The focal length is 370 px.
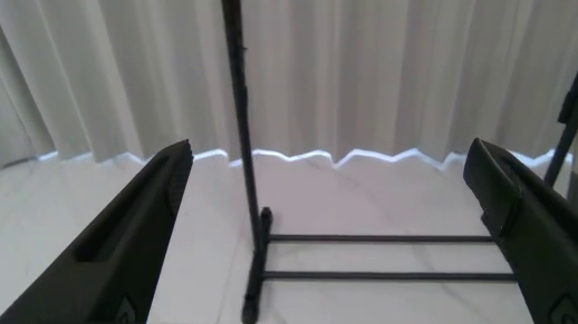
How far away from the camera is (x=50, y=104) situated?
141.2cm

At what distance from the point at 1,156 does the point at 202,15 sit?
3.286ft

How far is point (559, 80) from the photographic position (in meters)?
1.302

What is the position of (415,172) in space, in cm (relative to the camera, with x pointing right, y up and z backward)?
(50.1, -4.1, -141.3)

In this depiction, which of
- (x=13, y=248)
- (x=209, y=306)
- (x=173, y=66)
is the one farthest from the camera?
(x=173, y=66)

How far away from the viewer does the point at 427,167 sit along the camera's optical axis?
1436 mm

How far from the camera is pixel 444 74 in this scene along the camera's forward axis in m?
1.317

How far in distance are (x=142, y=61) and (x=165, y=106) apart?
0.192 m

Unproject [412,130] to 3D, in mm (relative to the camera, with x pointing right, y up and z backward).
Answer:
(505, 126, -1464)

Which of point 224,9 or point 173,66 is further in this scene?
point 173,66

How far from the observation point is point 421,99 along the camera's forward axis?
1397 millimetres

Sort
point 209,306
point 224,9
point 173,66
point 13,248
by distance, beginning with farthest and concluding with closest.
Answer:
point 173,66 → point 13,248 → point 209,306 → point 224,9

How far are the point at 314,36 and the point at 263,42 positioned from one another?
0.601 feet

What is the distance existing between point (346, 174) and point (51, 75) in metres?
1.161

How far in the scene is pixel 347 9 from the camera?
48.44 inches

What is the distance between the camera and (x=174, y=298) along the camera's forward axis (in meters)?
0.939

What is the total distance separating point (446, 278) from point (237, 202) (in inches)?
27.95

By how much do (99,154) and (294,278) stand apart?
1.003 meters

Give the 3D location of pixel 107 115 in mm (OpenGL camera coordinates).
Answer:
(-715, 185, -1457)

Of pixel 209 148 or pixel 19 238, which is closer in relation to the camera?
pixel 19 238

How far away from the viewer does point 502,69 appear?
1.287 meters

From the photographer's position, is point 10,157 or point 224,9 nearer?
point 224,9

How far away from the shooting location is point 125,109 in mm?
1440
